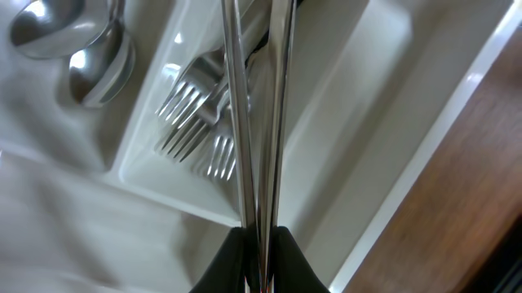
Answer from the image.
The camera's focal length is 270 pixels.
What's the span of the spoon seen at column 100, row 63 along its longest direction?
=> approximately 2.2 inches
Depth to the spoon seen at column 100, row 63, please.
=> approximately 7.2 inches
